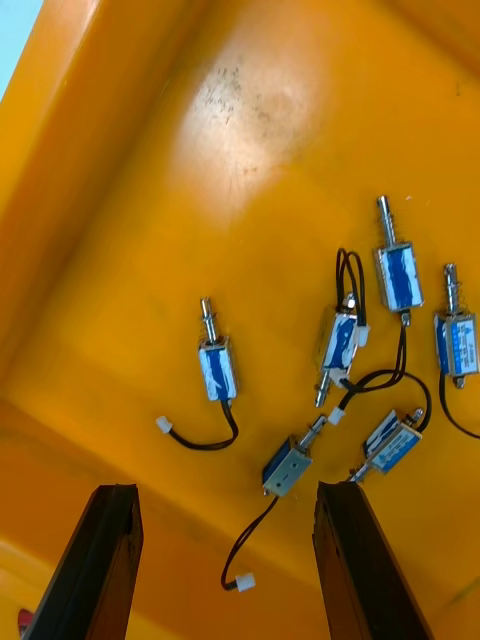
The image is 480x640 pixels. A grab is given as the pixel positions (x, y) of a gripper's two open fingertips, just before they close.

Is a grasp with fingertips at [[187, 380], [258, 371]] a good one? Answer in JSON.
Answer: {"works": true}

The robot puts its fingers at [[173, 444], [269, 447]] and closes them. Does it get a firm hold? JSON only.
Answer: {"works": false, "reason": "slips"}

